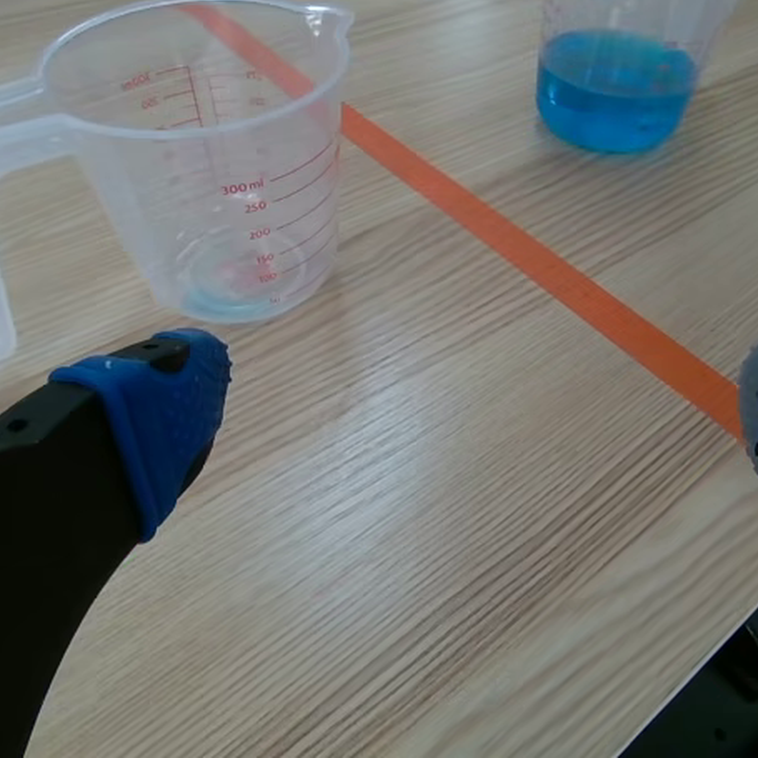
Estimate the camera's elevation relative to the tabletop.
17.6 cm.
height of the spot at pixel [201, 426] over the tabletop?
8.9 cm.
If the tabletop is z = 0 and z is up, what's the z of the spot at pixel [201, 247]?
4.3 cm.
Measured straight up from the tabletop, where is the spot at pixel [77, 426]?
11.0 cm.
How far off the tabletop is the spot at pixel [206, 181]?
7.0 cm.
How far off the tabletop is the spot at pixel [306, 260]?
2.8 cm.
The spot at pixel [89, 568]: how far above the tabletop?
9.4 cm.
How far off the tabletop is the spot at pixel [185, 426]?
9.3 cm.
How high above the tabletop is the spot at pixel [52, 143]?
7.9 cm.
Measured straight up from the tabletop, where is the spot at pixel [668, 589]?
0.0 cm.
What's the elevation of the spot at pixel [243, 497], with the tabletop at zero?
0.0 cm.
